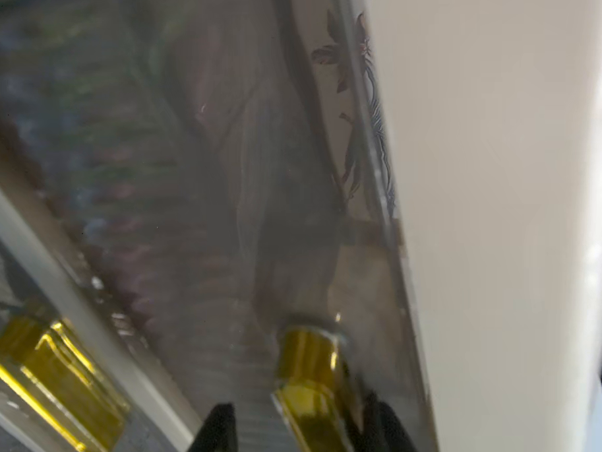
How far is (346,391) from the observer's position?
0.307ft

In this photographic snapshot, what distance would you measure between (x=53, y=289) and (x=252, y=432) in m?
0.060

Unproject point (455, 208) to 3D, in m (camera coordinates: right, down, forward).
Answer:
(0.022, -0.003, 0.062)

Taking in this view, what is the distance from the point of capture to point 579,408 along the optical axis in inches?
3.21

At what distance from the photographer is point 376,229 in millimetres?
72

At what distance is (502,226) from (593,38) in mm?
25

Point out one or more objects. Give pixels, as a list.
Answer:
- top drawer (193, 111)

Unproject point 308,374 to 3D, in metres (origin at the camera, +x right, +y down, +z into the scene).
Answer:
(0.001, 0.026, 0.088)

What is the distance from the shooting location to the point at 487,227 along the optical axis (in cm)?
6.1

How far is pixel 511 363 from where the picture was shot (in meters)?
0.077

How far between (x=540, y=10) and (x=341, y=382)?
7.1 cm

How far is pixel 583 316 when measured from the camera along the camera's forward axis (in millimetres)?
67

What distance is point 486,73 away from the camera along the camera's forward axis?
0.158ft

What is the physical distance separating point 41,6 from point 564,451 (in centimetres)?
11.3

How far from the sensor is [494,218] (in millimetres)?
60
